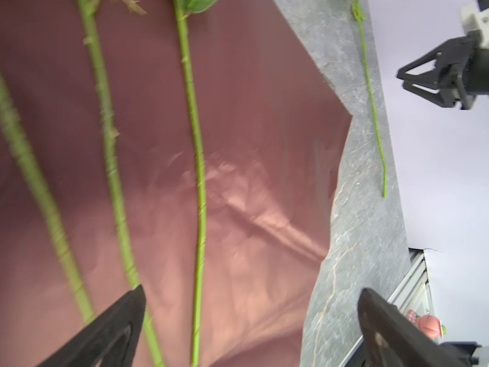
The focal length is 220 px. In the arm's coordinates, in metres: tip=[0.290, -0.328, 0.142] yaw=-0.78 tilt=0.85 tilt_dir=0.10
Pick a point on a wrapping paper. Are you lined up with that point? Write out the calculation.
Wrapping paper: pixel (274, 118)
Going straight down, the gripper lands at: (161, 259)
Offset right in the image ≈ 0.137 m
Offset up in the image ≈ 0.156 m
Image right, in the arm's axes = (cos(yaw), sin(yaw)) = (cos(-0.78), sin(-0.78)) = (0.711, -0.703)
Image up, in the arm's axes = (-sin(yaw), cos(yaw)) = (0.703, 0.711)
Move = offset right · image right + offset up · image up = 0.137 · (0.711, -0.703) + 0.156 · (0.703, 0.711) = (0.207, 0.015) m
Target = tip + move = (0.290, -0.328) + (0.207, 0.015) = (0.497, -0.313) m
Length of the move = √(0.207² + 0.015²) = 0.208 m
Lined up (within 0.02 m)? 0.208 ≥ 0.02, so no
